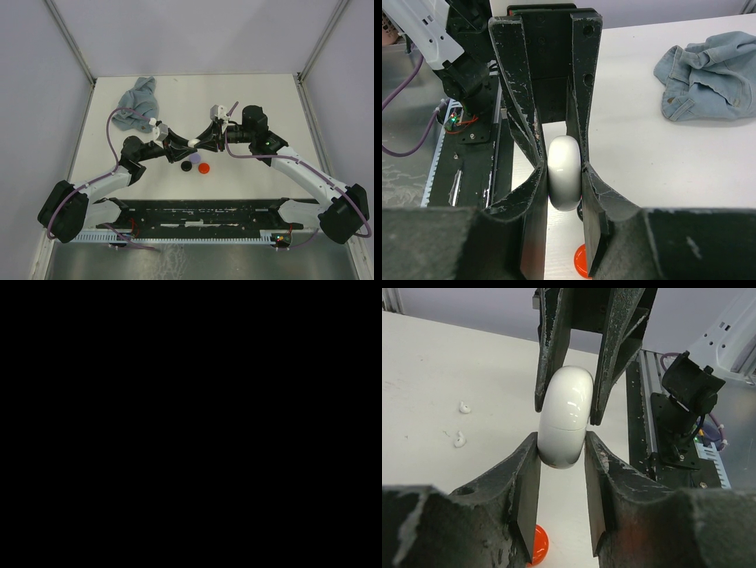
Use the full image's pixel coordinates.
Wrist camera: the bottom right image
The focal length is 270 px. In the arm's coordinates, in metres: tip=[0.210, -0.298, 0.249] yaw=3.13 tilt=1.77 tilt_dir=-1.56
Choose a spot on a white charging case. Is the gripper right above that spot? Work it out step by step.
White charging case: pixel (566, 401)
Spot straight below the gripper: (562, 436)
Gap right in the picture ≈ -0.002 m
Gap up in the picture ≈ -0.019 m, after correcting for the viewing angle (in raw pixels, the point is above the landing spot)
Picture right, in the arm's axes = (cos(yaw), sin(yaw)) = (cos(3.13), sin(3.13)) = (-1.000, 0.012)
Picture up, in the arm's axes = (-sin(yaw), cos(yaw)) = (-0.012, -1.000)
Move = gap right · picture right + gap up · picture up = -0.002 · (-1.000, 0.012) + (-0.019) · (-0.012, -1.000) = (0.002, 0.019) m
Goal = tip + move = (0.210, -0.298) + (0.002, 0.019) = (0.212, -0.279) m
Distance to move = √(0.002² + 0.019²) = 0.019 m
Lined up (within 0.02 m)? 0.019 < 0.02, so yes
